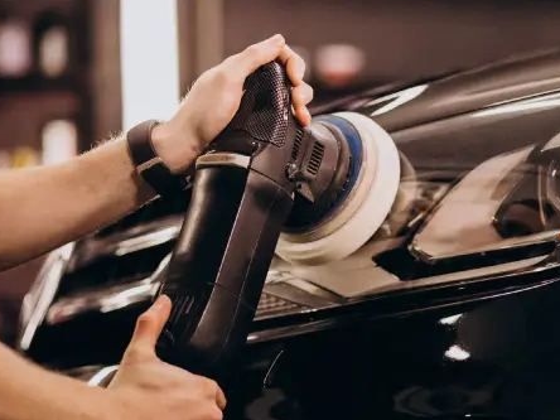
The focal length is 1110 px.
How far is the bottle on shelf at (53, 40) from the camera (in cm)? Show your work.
Edge pixels: (51, 12), (51, 78)
Real size ~ 30.5 cm
Apparent size = 78 - 12 = 66 px
Distance from the camera = focal length * real size / apparent size = 1110 * 30.5 / 66 = 513.0 cm
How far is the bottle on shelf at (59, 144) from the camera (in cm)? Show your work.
Edge pixels: (59, 119), (59, 162)
Real size ~ 20.2 cm
Apparent size = 162 - 119 = 43 px
Distance from the camera = focal length * real size / apparent size = 1110 * 20.2 / 43 = 521.4 cm
